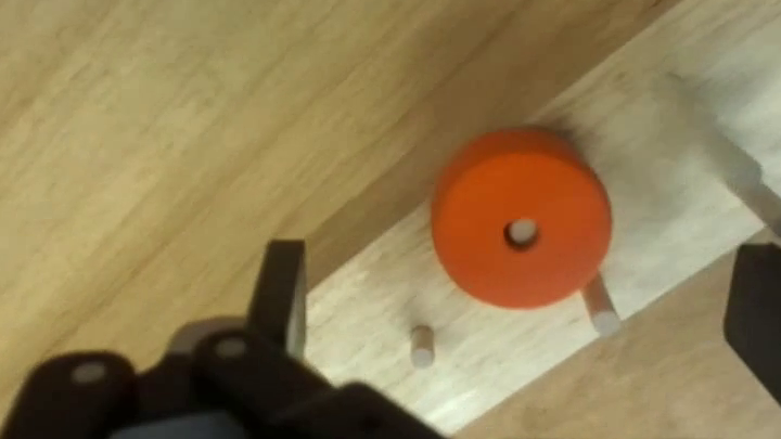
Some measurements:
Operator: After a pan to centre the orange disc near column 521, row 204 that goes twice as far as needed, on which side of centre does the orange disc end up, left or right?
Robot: left
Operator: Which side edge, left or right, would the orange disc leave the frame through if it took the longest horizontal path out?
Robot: left
